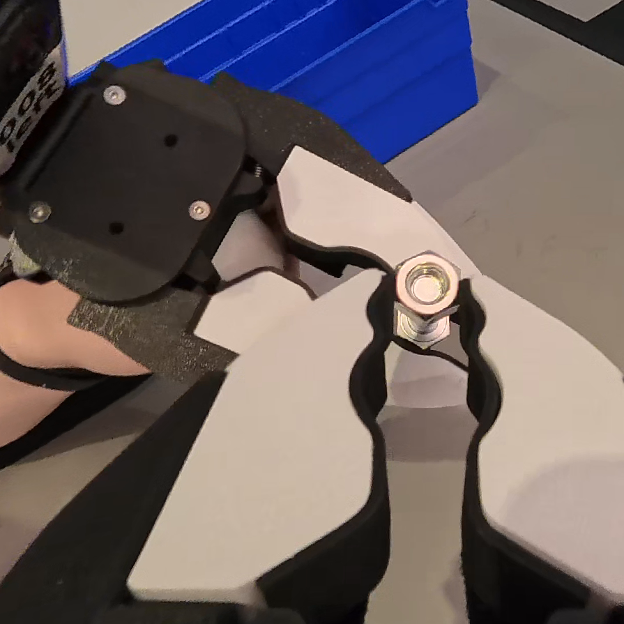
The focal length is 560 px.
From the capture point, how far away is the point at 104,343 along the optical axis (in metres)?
0.243

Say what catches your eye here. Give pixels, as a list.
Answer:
- blue bin (339, 31)

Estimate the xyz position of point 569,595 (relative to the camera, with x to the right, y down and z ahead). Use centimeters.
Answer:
(2.9, 3.2, 5.8)

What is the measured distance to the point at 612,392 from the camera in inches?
3.22

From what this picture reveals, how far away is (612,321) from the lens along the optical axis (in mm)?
278

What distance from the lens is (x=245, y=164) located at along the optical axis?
17.9 cm

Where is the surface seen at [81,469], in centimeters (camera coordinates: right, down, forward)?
(-13.9, 10.1, 39.6)

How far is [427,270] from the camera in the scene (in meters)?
0.141

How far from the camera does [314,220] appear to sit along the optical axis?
177 mm

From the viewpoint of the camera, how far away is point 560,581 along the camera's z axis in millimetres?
59

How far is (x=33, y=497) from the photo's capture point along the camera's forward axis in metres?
0.400
